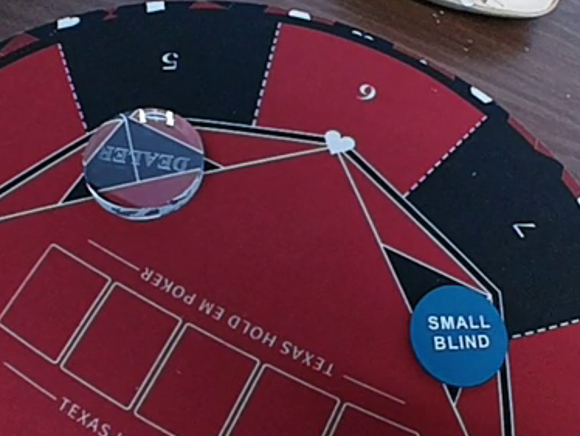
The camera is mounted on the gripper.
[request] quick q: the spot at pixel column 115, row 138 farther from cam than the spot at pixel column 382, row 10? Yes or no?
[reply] no
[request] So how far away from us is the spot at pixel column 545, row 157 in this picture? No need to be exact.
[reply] 0.29 meters
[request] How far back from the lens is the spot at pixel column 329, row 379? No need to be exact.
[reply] 0.21 meters
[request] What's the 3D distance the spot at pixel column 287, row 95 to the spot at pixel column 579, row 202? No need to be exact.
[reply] 0.18 meters
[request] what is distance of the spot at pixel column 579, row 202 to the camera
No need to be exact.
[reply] 0.28 meters
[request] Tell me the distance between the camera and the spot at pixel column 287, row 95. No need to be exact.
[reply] 0.29 meters
